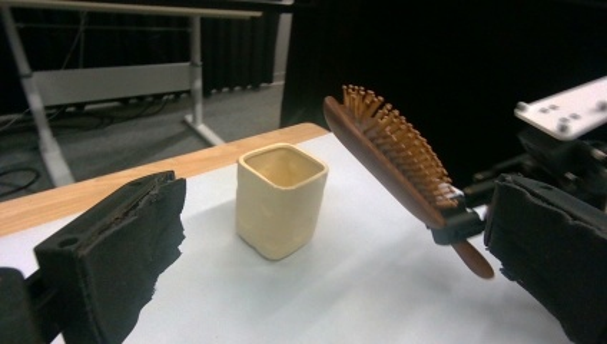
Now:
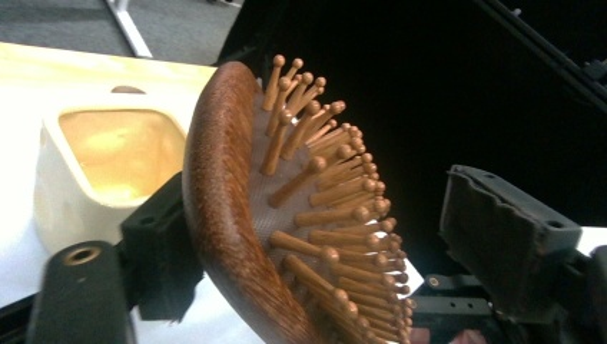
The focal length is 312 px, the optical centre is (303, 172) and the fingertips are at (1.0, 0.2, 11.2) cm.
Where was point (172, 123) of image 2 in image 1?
[292, 151]
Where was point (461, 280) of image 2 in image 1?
[495, 167]
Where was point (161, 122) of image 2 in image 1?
[285, 154]
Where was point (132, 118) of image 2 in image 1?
[271, 156]
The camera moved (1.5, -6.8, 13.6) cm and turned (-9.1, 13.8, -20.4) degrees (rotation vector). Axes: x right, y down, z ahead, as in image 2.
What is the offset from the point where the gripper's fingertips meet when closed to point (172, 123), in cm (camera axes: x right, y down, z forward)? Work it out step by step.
Same point in image 1: (292, 151)
Lens distortion: small
Without the rotation = (292, 151) rotated by (9.1, -13.8, 20.4) degrees = (233, 83)
Parallax in x = 233 − 172 = 61 px
Pixels from centre = 233 − 303 = -70 px
Depth = (focal length × move right − pixels from centre × move ahead) / parallax = (312 × 1.5 − (-70) × 13.6) / 61 = (468 − (-952)) / 61 = 1420 / 61 = 23.3 cm
Right of the camera = (x − centre x) × depth / focal length = (172 − 303) × 23.3 / 312 = -9.8 cm
Down from the camera = (y − centre y) × depth / focal length = (123 − 172) × 23.3 / 312 = -3.7 cm
From the fingertips = (right, down, depth) − fingertips = (-9.8, -3.7, 23.3) − (1.0, 0.2, 11.2) = (-10.8, -3.9, 12.1) cm
Is that point where the fingertips would close? no
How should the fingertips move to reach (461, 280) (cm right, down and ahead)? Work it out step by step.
Same point in image 1: (495, 167)
Lens distortion: small
Without the rotation = (495, 167) rotated by (9.1, -13.8, 20.4) degrees = (404, 169)
Parallax in y = 169 − 280 = -111 px
Pixels from centre = 169 − 172 = -3 px
Depth = (focal length × move down − pixels from centre × move ahead) / parallax = (312 × (-6.8) − (-3) × 13.6) / (-111) = (-2121.6 − (-40.8)) / (-111) = -2080.8 / (-111) = 18.7 cm
Right of the camera = (x − centre x) × depth / focal length = (461 − 303) × 18.7 / 312 = 9.5 cm
Down from the camera = (y − centre y) × depth / focal length = (280 − 172) × 18.7 / 312 = 6.5 cm
From the fingertips = (right, down, depth) − fingertips = (9.5, 6.5, 18.7) − (1.0, 0.2, 11.2) = (8.5, 6.3, 7.5) cm
Is that point where the fingertips would close? no
